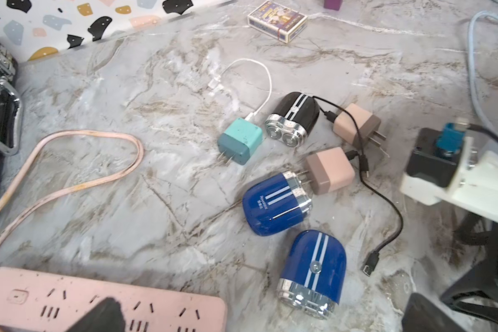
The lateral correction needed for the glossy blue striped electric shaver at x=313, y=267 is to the right.
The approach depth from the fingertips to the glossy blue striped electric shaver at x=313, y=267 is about 124mm.
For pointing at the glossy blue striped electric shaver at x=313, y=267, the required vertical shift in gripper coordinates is down.
